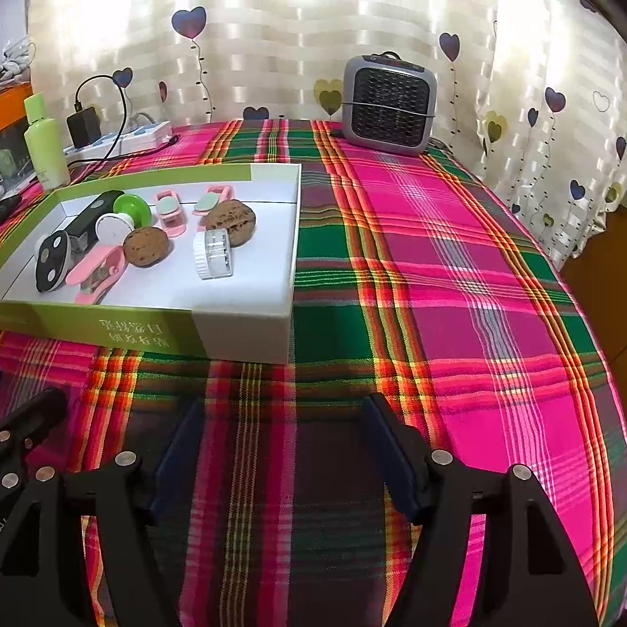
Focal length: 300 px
Along the camera's viewing axis, the green bottle is 27.7cm out.
Along the camera's viewing axis, the grey heater is 26.8cm out.
Along the camera's viewing axis, the white ribbed cap at (211, 244) is 15.1cm out.
A grasp on the white ribbed cap at (211, 244) requires a jaw opening of about 1.9cm.
